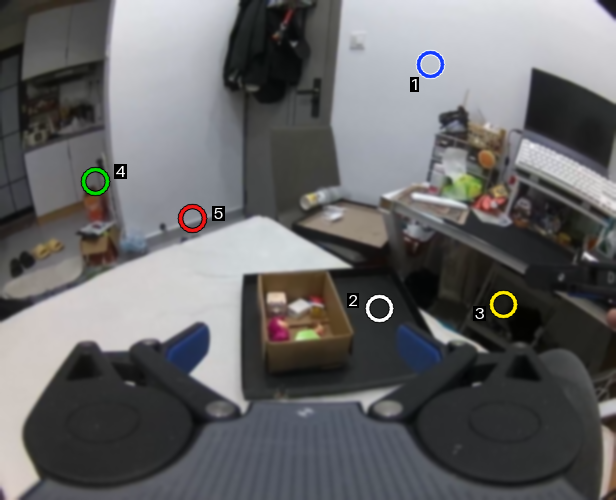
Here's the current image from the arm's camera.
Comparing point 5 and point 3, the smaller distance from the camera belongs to point 3.
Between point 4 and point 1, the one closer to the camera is point 1.
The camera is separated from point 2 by 68 cm.
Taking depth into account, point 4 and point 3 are 312 cm apart.
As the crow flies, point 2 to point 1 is 93 cm.
